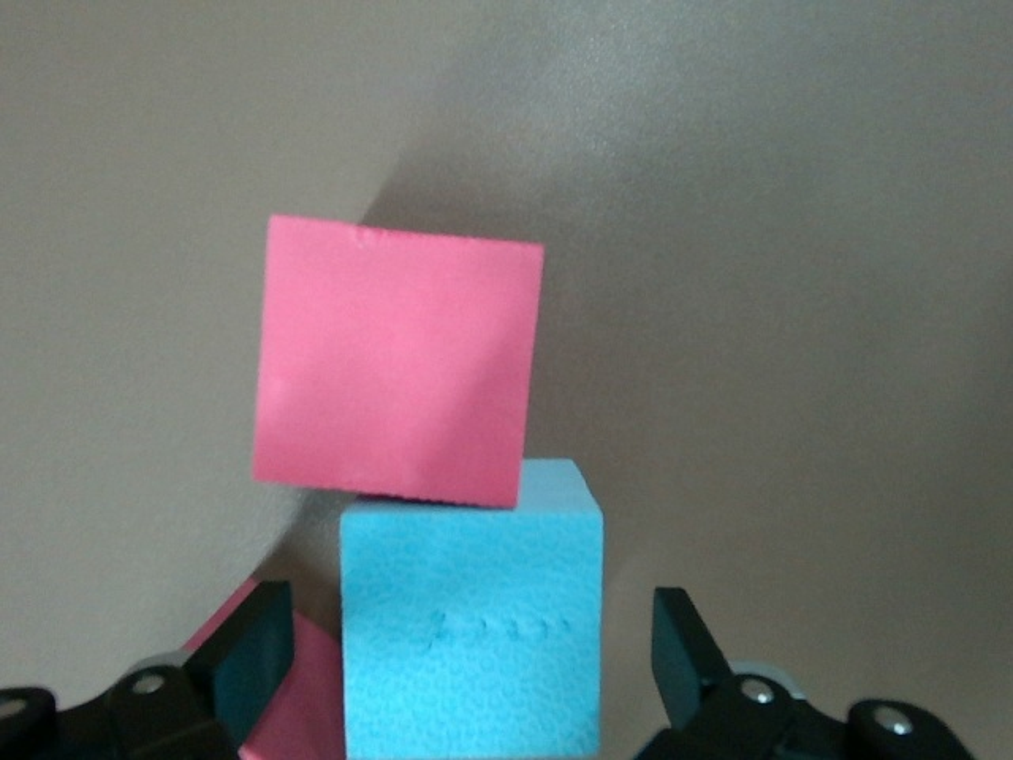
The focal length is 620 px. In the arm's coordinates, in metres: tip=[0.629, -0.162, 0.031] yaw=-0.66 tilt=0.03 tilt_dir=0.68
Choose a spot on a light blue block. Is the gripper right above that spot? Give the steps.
Light blue block: pixel (472, 605)
Going straight down, the gripper lands at: (472, 618)
Offset right in the picture ~ 0.002 m
Offset up in the picture ~ 0.014 m
Picture right, in the arm's axes = (cos(yaw), sin(yaw)) = (cos(-0.66), sin(-0.66)) = (0.790, -0.613)
Picture up, in the arm's axes = (-sin(yaw), cos(yaw)) = (0.613, 0.790)
Move = offset right * picture right + offset up * picture up = 0.002 * (0.790, -0.613) + 0.014 * (0.613, 0.790) = (0.010, 0.010) m
Goal = tip + move = (0.629, -0.162) + (0.010, 0.010) = (0.639, -0.152) m
Length of the move = sqrt(0.010**2 + 0.010**2) = 0.014 m
Lined up (within 0.02 m)? 0.014 < 0.02, so yes
